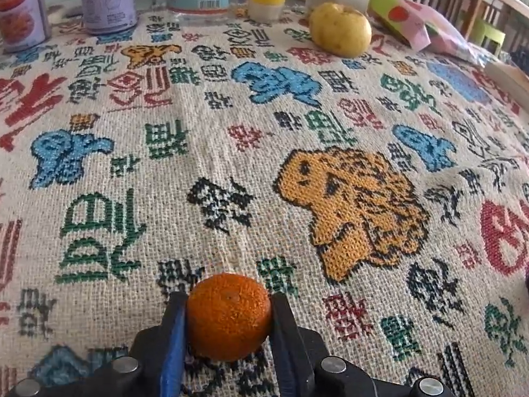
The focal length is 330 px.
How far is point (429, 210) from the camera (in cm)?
17.1
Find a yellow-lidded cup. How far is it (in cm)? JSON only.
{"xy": [266, 1], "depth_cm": 33.4}
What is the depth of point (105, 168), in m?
0.182
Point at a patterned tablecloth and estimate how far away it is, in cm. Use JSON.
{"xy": [177, 164], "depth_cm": 18.6}
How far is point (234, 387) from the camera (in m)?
0.113
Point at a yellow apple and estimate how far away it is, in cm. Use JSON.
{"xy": [339, 27], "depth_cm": 27.5}
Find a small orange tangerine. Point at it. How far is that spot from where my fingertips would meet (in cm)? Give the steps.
Where the fingertips would meet: at (225, 303), depth: about 13.1 cm
Small orange tangerine: at (228, 315), depth: about 10.1 cm
Forward = object depth - fingertip depth = 10.1 - 13.1 = -3.0 cm
Right of the fingertips: about 0.1 cm
Down from the fingertips: about -0.4 cm
Total distance = sqrt(forward^2 + right^2 + down^2) = sqrt((-3.0)^2 + 0.1^2 + (-0.4)^2) = 3.0 cm
